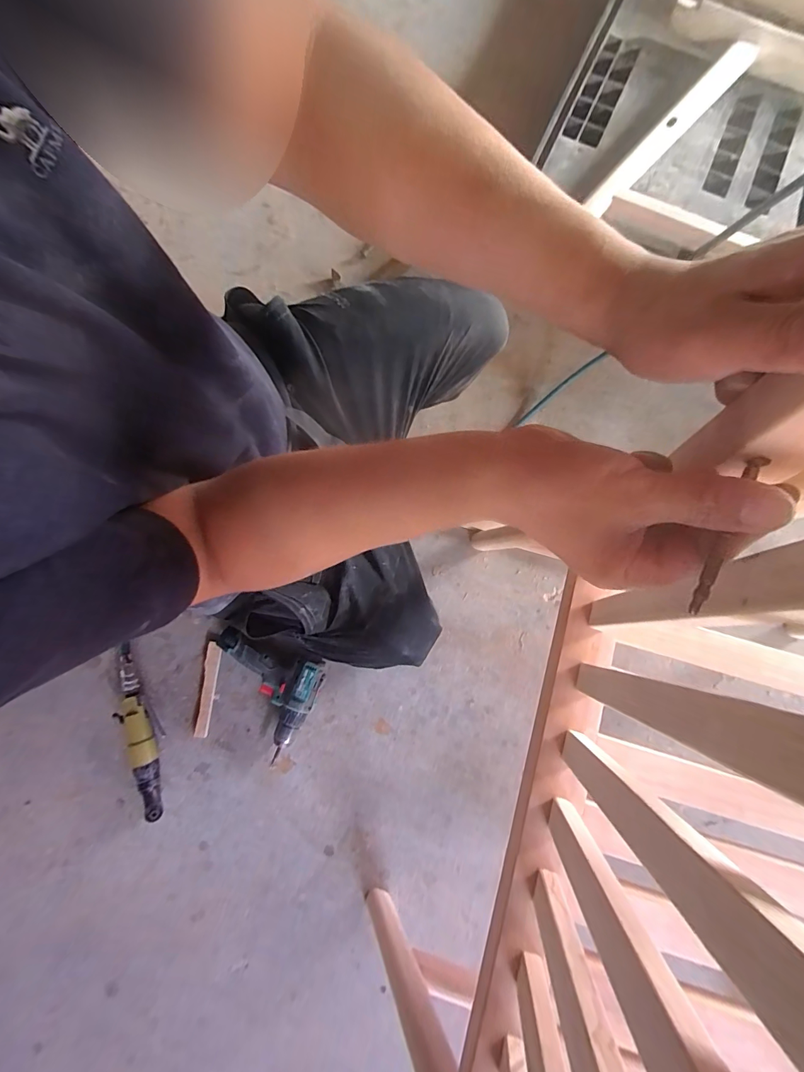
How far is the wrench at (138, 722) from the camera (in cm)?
69.4
